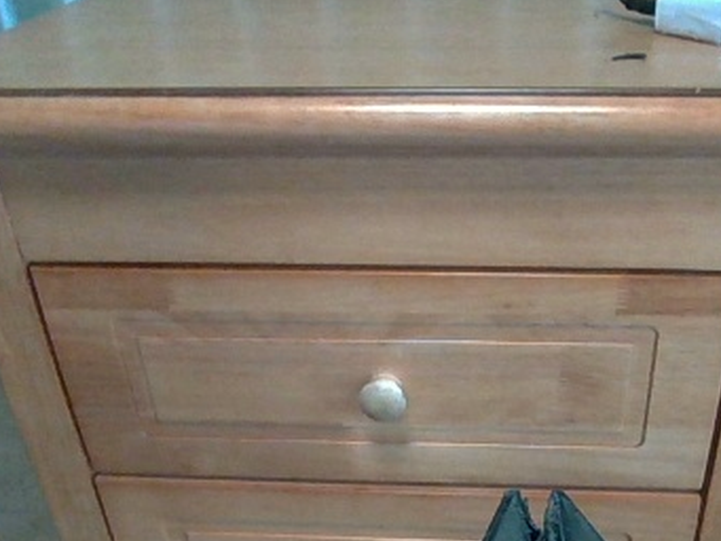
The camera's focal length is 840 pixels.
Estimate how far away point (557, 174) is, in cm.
39.6
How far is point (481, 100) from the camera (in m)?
0.376
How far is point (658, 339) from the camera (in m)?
0.441
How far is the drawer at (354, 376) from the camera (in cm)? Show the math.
True span ≈ 36.6 cm
Edge pixels: (63, 373), (720, 382)
Span in the image = √((720 − 63)² + (382 − 373)²) = 657 px
Depth = focal length × true span ÷ span in the image = 840 × 36.6 ÷ 657 = 46.8 cm
